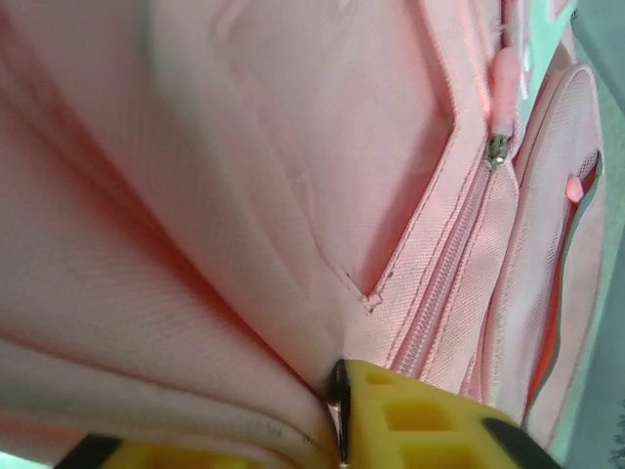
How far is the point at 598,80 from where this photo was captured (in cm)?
49.1

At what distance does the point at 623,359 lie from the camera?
2.114 ft

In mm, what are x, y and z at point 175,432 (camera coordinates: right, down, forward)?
(-21, 31, 60)

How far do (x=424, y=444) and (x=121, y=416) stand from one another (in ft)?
0.155

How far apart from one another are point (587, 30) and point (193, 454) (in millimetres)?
598

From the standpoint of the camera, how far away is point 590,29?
1.492ft

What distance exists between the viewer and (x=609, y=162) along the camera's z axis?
0.555 m

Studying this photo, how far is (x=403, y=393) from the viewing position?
0.241 ft

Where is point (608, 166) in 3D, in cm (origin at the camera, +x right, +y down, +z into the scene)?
(44.2, -10.4, 55.4)

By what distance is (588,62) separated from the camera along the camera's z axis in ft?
1.533

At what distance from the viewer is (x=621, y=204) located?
607mm

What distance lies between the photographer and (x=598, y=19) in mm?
446

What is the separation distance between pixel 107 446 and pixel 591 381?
0.839m

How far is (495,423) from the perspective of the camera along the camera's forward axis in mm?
63

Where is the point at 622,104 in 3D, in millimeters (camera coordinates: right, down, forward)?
(461, -195, 554)
